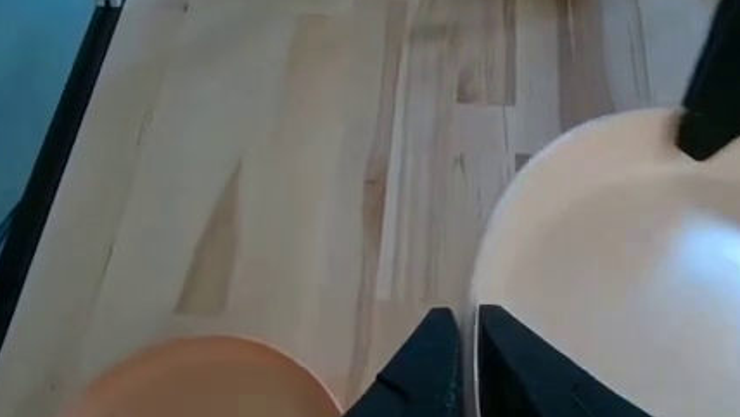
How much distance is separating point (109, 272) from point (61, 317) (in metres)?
0.039

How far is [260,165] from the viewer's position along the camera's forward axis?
405 mm

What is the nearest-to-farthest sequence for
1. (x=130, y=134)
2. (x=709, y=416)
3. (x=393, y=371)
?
(x=393, y=371) < (x=709, y=416) < (x=130, y=134)

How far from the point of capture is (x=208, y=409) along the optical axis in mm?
332

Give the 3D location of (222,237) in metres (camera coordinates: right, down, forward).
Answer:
(-0.098, 0.020, 0.382)

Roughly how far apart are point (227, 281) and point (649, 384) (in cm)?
28.7

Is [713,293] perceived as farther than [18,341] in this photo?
No

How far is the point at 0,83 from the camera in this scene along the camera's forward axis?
44.9 cm

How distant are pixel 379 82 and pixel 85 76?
22.5cm

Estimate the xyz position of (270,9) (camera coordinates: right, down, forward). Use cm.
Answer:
(-7.9, -16.0, 46.6)

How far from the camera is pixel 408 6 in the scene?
459mm

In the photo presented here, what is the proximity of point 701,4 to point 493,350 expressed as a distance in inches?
18.66

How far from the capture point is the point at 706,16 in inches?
17.10

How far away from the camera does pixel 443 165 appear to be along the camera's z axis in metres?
0.394

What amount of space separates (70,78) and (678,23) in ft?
1.563

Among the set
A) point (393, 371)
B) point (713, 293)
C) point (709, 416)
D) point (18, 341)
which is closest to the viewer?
point (393, 371)

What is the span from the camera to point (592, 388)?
0.225ft

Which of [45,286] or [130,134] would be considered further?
[130,134]

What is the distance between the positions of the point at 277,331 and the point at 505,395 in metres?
0.291

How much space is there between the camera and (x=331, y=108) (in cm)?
42.1

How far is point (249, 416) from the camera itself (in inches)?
12.93

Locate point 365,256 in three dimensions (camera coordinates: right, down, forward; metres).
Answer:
(-0.002, 0.032, 0.369)
